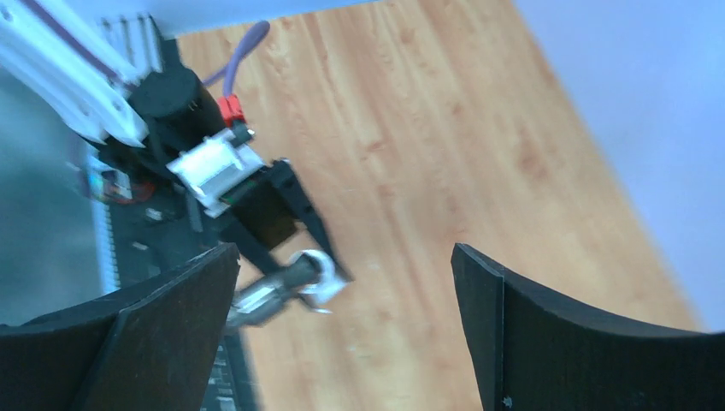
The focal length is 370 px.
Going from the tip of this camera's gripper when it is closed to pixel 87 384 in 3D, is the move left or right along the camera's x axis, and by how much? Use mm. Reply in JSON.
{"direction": "left", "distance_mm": 44}

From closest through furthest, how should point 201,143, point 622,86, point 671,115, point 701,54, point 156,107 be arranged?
point 156,107 < point 201,143 < point 701,54 < point 671,115 < point 622,86

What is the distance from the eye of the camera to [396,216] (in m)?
0.611

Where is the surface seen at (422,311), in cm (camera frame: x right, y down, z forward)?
(9.8, 16.5, 56.3)

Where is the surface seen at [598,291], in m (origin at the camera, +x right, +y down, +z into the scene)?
(0.396, 0.146, 0.604)

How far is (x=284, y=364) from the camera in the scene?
20.35 inches

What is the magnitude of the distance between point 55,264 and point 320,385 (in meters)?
0.418

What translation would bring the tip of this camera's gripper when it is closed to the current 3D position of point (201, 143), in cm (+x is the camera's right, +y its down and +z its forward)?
(-13.5, -7.3, 17.8)

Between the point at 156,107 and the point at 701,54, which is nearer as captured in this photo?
the point at 156,107

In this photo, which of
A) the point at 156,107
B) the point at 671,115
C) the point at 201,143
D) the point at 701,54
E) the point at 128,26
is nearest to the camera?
the point at 156,107

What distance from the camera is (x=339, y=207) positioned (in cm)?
60.5

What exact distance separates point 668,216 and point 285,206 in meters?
0.646

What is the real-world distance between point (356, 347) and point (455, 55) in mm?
584

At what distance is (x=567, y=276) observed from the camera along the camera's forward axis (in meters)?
0.608

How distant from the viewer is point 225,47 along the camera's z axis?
2.256ft

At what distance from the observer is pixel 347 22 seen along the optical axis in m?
0.740

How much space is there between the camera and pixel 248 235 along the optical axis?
0.309m

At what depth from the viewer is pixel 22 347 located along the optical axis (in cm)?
5.5

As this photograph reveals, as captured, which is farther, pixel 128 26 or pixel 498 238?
pixel 128 26

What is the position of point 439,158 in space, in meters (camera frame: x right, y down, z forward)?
(0.142, -0.079, 0.657)

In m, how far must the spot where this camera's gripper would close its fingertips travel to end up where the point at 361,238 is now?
0.444

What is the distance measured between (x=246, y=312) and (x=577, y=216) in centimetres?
61.8

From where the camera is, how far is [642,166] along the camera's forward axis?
0.632m

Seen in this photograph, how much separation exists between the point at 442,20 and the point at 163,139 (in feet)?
2.157

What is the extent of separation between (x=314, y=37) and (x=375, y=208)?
0.369 m

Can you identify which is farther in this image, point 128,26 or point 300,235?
point 128,26

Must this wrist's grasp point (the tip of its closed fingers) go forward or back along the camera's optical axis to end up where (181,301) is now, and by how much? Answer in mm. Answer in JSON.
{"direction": "back", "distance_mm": 47}
